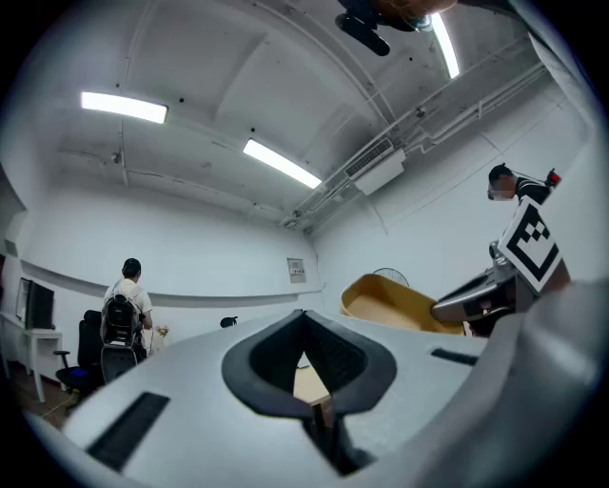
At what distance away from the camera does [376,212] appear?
104.55 inches

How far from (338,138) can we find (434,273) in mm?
2648

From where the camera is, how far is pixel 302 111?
1.575 metres

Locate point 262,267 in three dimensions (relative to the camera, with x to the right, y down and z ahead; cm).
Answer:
(-78.2, 46.7, 259.8)

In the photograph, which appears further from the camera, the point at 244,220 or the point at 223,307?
the point at 244,220

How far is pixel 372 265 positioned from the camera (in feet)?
8.457

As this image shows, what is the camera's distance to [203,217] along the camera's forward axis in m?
2.195

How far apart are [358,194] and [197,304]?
361.2cm

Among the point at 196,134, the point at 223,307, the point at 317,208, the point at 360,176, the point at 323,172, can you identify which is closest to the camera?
the point at 196,134

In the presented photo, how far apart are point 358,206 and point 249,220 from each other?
2371 mm

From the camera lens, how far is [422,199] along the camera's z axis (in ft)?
6.732

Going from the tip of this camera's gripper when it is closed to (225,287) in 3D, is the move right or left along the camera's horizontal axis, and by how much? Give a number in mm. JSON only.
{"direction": "left", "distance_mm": 1223}

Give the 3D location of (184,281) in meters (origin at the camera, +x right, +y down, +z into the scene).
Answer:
(-1.671, 0.548, 1.623)

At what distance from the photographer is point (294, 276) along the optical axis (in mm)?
3014

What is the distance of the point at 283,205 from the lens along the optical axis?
3.032m

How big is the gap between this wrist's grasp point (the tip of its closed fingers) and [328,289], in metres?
3.333

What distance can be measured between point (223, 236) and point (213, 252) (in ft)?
1.110

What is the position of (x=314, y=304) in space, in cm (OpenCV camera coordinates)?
(23.4, 139.5, 306.1)

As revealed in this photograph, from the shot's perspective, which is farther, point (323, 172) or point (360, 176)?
point (323, 172)

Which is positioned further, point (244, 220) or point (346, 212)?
point (346, 212)

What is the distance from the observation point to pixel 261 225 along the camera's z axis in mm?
3006

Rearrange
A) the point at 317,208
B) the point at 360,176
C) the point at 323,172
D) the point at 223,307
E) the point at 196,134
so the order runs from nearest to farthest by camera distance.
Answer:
the point at 196,134 → the point at 223,307 → the point at 360,176 → the point at 323,172 → the point at 317,208

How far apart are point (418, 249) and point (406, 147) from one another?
1694 millimetres

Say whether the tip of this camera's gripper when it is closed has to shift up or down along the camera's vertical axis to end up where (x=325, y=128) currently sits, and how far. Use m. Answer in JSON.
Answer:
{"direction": "up", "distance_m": 1.799}

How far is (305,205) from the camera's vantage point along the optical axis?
3.242 m

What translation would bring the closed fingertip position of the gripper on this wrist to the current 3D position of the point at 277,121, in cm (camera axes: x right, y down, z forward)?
(-37.8, -173.7, 152.3)

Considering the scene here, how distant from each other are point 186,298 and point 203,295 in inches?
10.83
